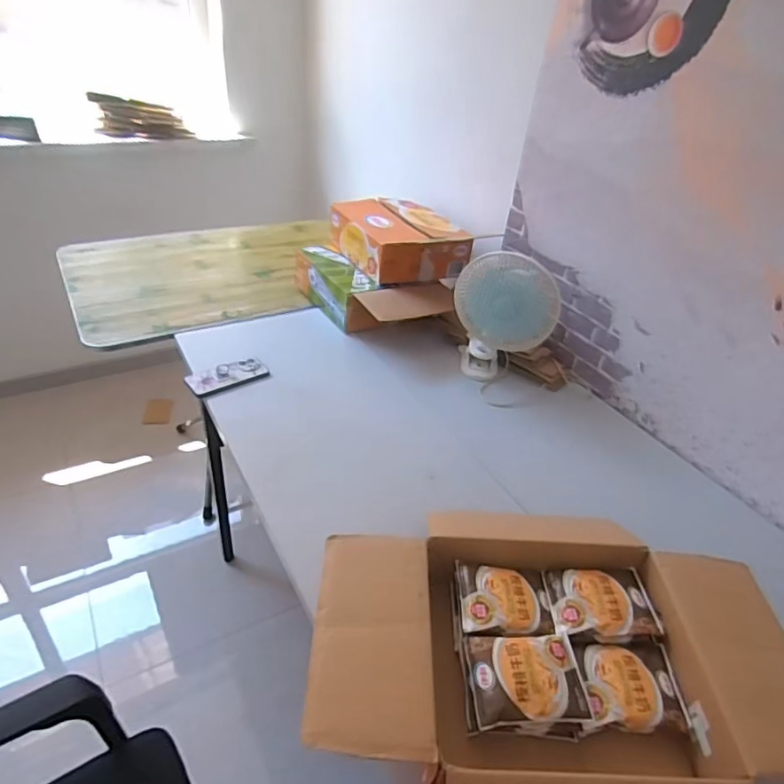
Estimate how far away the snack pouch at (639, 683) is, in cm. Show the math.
Edge pixels: (576, 649), (689, 733)
True span ≈ 17.5 cm
Span in the image = √((689 − 576)² + (733 − 649)²) = 141 px
Focal length ≈ 550 px
Distance = focal length × true span / span in the image = 550 × 17.5 / 141 = 68.3 cm
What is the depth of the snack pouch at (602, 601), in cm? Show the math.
Edge pixels: (543, 573), (663, 636)
True span ≈ 18.3 cm
Span in the image = √((663 − 543)² + (636 − 573)²) = 136 px
Distance = focal length × true span / span in the image = 550 × 18.3 / 136 = 74.0 cm
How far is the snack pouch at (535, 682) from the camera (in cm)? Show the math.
Edge pixels: (468, 682), (582, 683)
True span ≈ 13.6 cm
Span in the image = √((582 − 468)² + (683 − 682)²) = 114 px
Distance = focal length × true span / span in the image = 550 × 13.6 / 114 = 65.6 cm
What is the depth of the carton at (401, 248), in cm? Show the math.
Edge pixels: (331, 240), (473, 240)
True span ≈ 38.2 cm
Span in the image = 473 − 331 = 142 px
Distance = focal length × true span / span in the image = 550 × 38.2 / 142 = 148.0 cm
